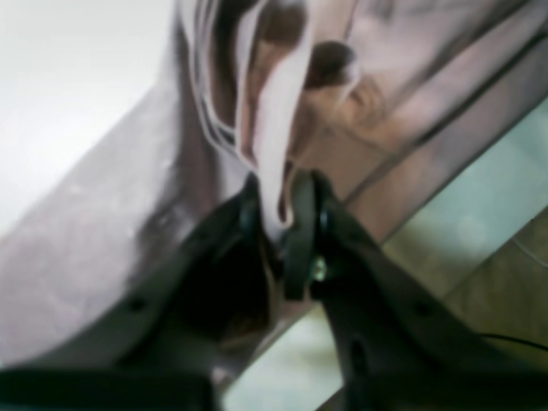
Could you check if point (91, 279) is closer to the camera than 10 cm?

no

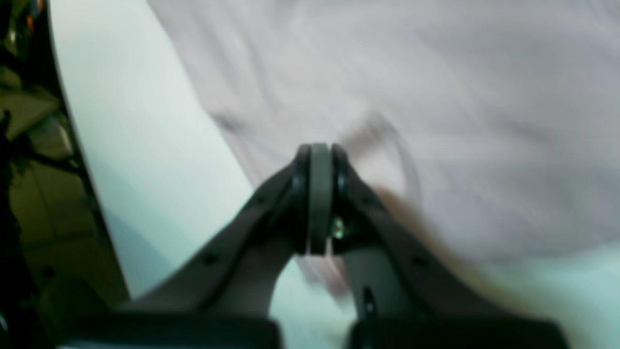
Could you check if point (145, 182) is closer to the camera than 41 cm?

yes

